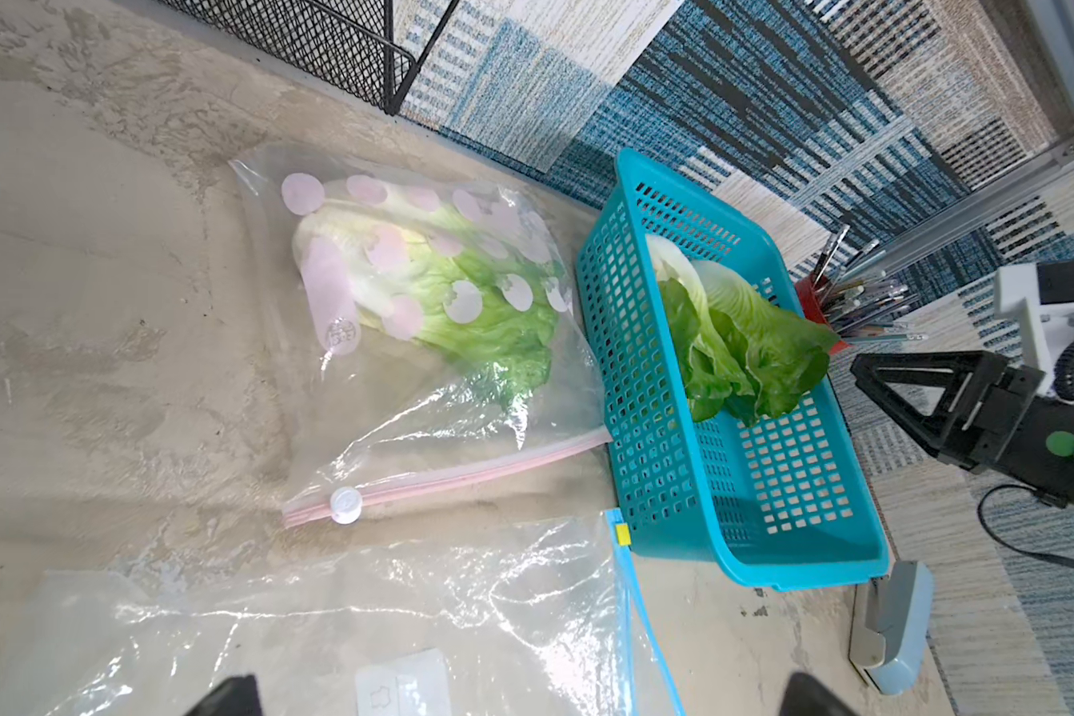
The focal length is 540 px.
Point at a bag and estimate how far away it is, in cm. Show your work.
Position in the image: (437, 371)
Edges: (402, 171), (448, 487)
Size in the image = sqrt((448 - 402)^2 + (487 - 171)^2) = 319 px
Physical size: about 19.1 cm
Distance from the camera = focal length * physical size / size in the image = 540 * 19.1 / 319 = 32.3 cm
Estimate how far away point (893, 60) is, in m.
0.526
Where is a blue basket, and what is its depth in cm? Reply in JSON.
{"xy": [751, 498], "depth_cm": 55.9}
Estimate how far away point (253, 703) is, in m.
0.094
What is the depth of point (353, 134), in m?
0.427
